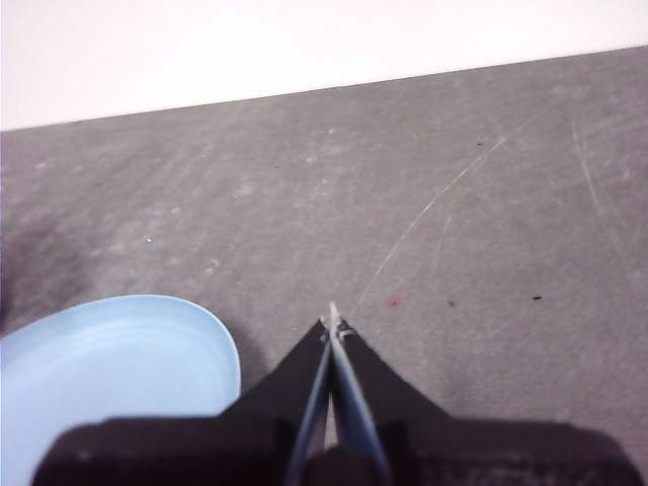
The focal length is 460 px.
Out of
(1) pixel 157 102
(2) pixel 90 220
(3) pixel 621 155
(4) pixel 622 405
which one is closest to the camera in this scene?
(4) pixel 622 405

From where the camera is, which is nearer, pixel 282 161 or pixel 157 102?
pixel 282 161

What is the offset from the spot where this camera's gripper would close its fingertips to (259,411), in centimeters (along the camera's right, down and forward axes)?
(-1.2, 0.4, -5.5)

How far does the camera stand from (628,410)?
224mm

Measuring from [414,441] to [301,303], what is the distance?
0.900 ft

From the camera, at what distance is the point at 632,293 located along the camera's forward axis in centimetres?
28.4

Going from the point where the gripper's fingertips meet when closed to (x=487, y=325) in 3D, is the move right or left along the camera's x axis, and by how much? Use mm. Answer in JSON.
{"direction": "right", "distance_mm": 96}

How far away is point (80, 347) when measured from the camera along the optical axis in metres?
0.311

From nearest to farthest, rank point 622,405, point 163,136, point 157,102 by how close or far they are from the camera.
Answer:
point 622,405 < point 163,136 < point 157,102

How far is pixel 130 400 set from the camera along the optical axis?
0.898 feet

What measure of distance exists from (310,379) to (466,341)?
203 millimetres

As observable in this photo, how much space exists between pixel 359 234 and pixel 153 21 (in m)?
0.585

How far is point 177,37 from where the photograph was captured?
750mm

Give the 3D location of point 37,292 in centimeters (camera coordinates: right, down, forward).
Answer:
(-25.0, 4.3, 39.0)

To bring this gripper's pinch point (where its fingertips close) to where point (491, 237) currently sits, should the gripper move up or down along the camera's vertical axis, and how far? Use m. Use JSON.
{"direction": "up", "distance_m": 0.029}

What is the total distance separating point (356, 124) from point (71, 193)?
14.37 inches

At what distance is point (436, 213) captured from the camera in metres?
0.394

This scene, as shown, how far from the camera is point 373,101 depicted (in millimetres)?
668

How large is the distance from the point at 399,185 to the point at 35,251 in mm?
362

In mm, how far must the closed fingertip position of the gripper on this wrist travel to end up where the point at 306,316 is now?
183

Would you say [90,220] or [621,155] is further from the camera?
[90,220]

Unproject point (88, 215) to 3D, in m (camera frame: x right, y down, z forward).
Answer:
(-0.265, -0.029, 0.500)

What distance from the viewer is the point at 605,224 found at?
1.128ft

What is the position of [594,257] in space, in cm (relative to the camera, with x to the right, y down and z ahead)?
(18.1, 1.1, 31.6)

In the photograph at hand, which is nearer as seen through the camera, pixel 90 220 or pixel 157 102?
pixel 90 220

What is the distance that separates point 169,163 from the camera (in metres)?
0.591

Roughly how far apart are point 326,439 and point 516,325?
0.441 ft
